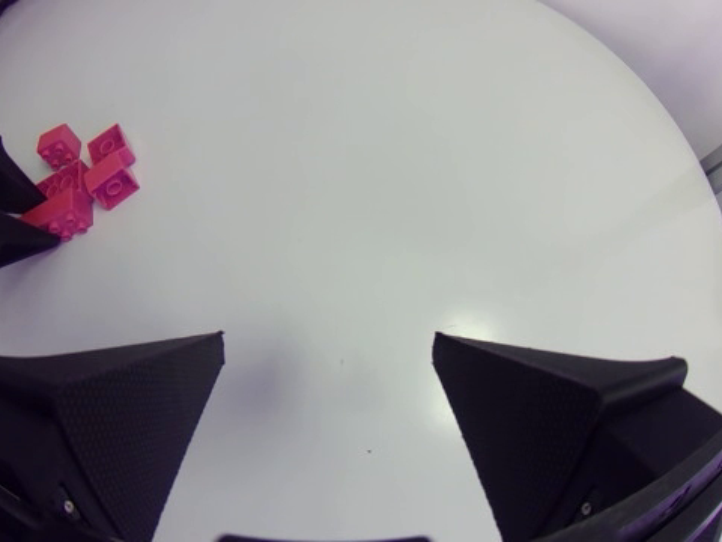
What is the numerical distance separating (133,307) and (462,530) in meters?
0.269

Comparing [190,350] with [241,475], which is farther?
[241,475]

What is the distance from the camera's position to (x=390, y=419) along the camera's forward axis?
19.5 centimetres

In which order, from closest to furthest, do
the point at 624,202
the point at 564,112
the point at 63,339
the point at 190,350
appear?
1. the point at 190,350
2. the point at 63,339
3. the point at 624,202
4. the point at 564,112

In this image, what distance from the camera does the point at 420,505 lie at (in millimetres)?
181

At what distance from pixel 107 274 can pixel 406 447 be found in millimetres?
229

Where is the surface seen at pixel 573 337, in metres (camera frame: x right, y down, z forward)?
(0.167, 0.054, 0.227)

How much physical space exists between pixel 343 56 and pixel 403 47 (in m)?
0.066

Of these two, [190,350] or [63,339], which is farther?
[63,339]

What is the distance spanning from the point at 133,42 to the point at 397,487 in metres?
0.475

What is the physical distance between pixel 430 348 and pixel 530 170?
177 mm

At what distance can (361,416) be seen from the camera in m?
0.193

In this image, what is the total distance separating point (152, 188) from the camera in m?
0.211

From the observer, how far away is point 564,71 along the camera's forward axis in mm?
328

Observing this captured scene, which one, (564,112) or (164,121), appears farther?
(564,112)

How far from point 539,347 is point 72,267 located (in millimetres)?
346

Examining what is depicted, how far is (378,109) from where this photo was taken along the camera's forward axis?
25.7 centimetres

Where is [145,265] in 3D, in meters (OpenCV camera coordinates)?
(-0.143, -0.002, 0.196)

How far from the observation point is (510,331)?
0.221 meters

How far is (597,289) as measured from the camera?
243mm

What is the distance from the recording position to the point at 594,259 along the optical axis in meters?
0.250

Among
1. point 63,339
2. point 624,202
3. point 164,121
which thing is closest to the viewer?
point 63,339

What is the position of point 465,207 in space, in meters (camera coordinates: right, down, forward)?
(0.078, -0.046, 0.242)
